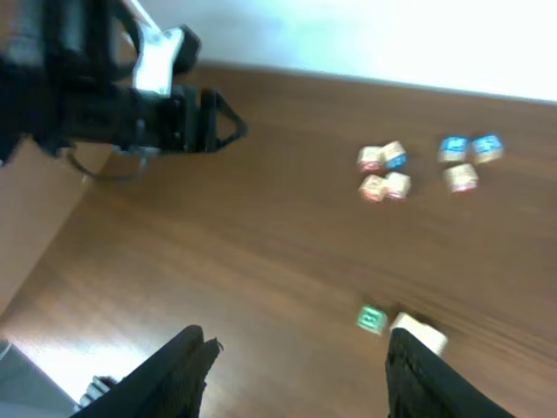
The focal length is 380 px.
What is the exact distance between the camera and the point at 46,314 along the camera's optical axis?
2.706 feet

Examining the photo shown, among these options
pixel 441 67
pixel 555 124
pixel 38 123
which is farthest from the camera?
pixel 441 67

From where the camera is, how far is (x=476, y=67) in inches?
24.54

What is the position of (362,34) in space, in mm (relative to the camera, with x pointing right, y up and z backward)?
(154, 319, -678)

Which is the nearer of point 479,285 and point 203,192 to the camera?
point 479,285

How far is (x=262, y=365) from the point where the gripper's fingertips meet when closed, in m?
0.547

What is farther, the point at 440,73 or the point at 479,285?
the point at 440,73

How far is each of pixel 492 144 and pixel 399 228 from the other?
0.199 meters

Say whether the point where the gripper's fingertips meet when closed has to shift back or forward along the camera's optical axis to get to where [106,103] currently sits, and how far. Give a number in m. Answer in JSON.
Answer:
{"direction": "forward", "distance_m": 0.243}

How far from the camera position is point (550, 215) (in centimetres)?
53.8

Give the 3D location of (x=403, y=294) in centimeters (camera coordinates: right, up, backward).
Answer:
(19.1, -13.0, -56.6)

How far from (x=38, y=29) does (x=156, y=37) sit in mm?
134

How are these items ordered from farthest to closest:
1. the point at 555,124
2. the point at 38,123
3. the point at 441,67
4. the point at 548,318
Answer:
the point at 441,67 → the point at 555,124 → the point at 548,318 → the point at 38,123

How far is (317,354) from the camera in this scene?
0.574m

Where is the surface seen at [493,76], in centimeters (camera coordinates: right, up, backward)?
(36.7, 22.6, -62.1)

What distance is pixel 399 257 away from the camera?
23.41 inches

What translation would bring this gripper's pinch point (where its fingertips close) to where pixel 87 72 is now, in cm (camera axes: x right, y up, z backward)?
(-16.5, 15.0, -22.7)

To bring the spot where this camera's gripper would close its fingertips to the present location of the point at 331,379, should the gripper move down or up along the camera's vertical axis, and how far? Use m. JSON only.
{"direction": "down", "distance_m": 0.216}

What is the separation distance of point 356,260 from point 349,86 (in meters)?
0.394

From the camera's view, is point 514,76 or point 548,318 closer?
point 548,318

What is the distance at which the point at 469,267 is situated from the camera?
548 millimetres

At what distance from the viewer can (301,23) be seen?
0.729 metres

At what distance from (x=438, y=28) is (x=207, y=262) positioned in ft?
1.885

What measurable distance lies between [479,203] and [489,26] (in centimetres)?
26.8

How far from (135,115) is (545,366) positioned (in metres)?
0.565

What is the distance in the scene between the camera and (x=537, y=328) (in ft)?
1.581

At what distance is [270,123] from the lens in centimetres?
83.7
